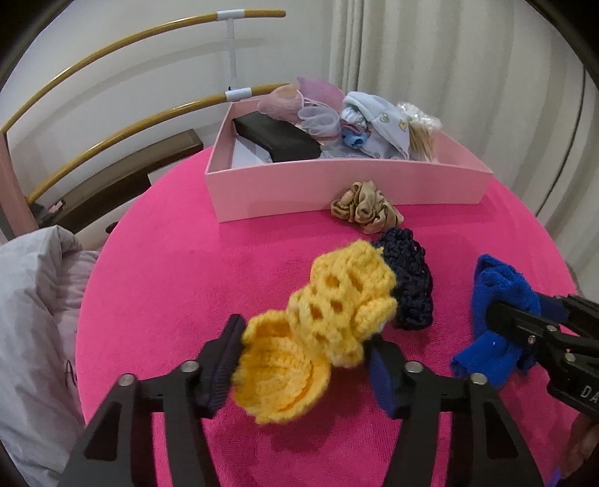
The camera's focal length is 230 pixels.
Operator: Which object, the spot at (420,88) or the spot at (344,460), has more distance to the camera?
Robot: the spot at (420,88)
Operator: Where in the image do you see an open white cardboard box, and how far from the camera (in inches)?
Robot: not in view
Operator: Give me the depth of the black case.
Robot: around 10 in
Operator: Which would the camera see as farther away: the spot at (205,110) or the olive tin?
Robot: olive tin not found
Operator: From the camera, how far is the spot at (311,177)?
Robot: around 8 in
